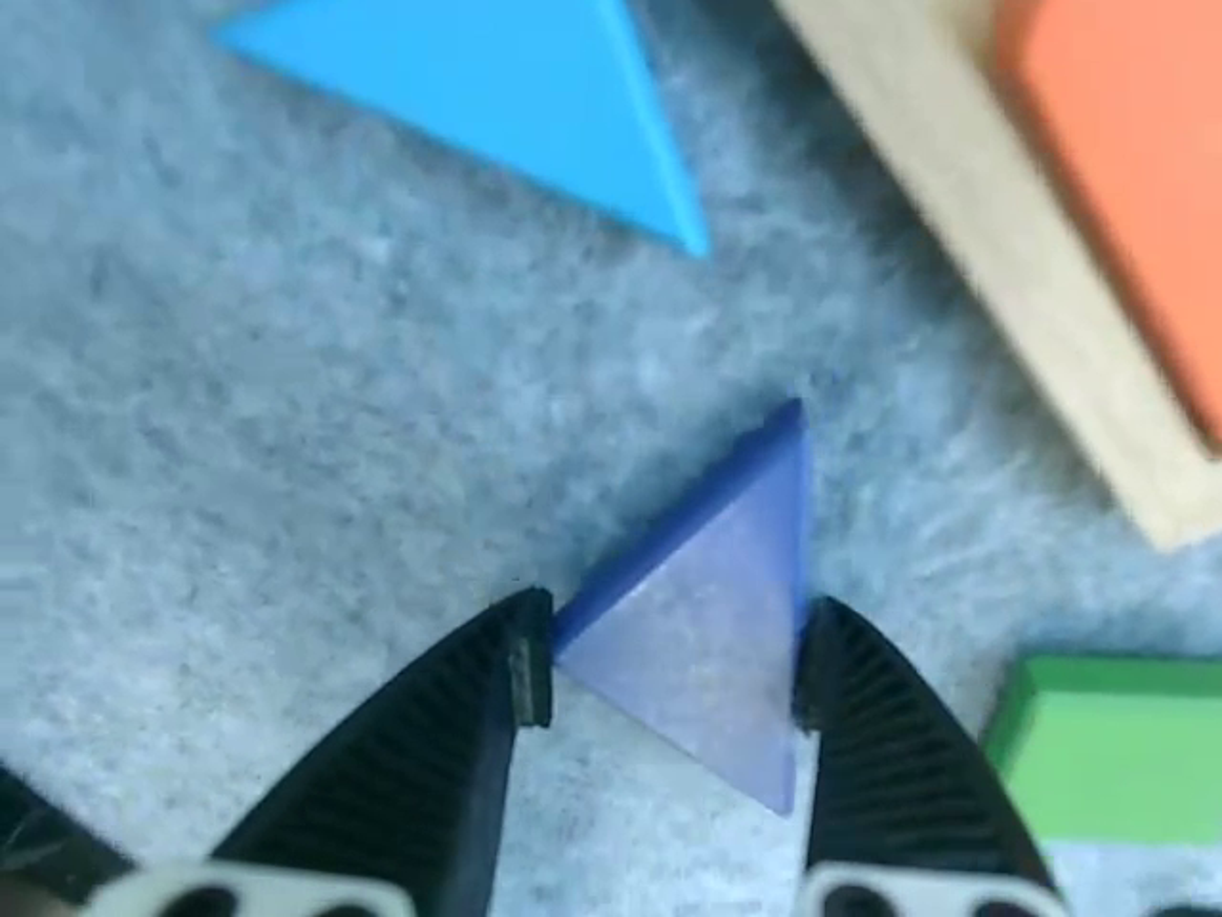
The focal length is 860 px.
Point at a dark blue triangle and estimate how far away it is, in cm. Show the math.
Pixel: (707, 612)
Endpoints: (577, 592), (807, 608)
Size in the image = sqrt((807 - 577)**2 + (608 - 592)**2) = 231 px
True size ~ 3.0 cm
Distance = focal length * true size / size in the image = 860 * 3.0 / 231 = 11.2 cm
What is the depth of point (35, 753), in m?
0.154
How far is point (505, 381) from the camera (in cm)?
10.1
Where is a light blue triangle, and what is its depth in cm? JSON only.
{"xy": [495, 85], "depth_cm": 7.4}
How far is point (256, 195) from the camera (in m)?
0.090
